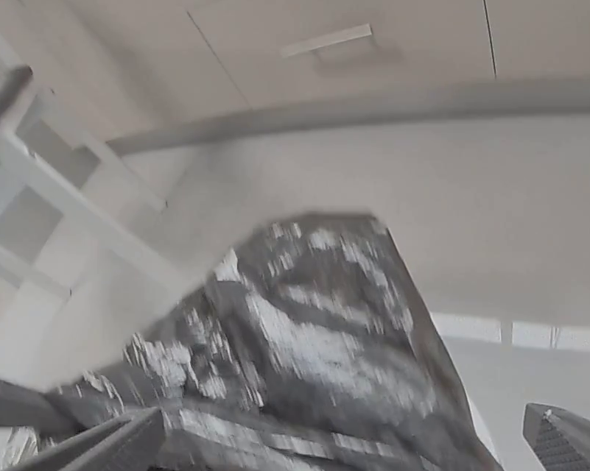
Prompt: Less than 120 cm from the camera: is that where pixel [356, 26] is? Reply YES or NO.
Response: YES

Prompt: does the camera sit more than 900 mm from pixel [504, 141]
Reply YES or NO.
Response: NO

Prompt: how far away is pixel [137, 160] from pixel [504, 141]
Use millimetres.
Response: Best guess: 1010 mm.

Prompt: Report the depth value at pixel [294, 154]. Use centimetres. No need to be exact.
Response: 77 cm, roughly.

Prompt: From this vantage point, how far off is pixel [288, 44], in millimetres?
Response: Close to 569 mm.

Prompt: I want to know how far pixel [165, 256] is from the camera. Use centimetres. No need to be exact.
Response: I'd estimate 79 cm.

